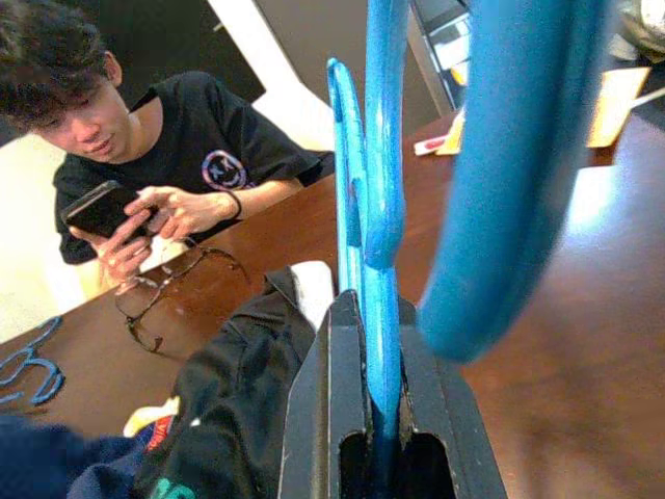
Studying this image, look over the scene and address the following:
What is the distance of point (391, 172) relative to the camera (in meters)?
0.068

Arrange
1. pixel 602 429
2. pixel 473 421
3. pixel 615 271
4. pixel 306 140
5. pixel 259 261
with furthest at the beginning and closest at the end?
pixel 306 140, pixel 259 261, pixel 615 271, pixel 602 429, pixel 473 421

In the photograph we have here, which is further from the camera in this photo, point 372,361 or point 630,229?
point 630,229

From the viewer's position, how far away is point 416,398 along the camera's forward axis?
0.068m

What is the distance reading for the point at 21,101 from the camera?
0.582 meters

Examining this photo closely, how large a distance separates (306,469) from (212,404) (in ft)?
0.722

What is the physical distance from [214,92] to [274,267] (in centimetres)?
52.8

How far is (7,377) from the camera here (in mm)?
612

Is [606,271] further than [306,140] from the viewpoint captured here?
No

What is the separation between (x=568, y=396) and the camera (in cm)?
18.9

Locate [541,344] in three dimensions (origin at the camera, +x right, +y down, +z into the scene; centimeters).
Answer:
(10.8, 5.3, 21.4)

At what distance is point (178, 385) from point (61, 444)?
0.287 ft

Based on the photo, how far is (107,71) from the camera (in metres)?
0.658

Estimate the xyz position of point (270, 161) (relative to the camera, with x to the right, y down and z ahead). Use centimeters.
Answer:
(-12.1, -16.0, 83.9)

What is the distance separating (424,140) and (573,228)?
0.222m

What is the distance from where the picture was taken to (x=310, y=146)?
96.9 cm

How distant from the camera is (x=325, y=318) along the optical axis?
0.284 feet

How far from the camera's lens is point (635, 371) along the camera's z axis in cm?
18.2

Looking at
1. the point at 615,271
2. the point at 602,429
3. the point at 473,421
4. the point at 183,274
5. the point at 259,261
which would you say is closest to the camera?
the point at 473,421

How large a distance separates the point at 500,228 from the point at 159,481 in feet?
0.765

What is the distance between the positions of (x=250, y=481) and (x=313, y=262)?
0.619 feet

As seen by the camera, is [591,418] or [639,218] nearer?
[591,418]

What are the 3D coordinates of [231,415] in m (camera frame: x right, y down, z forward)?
(-0.059, 0.103, 0.248)
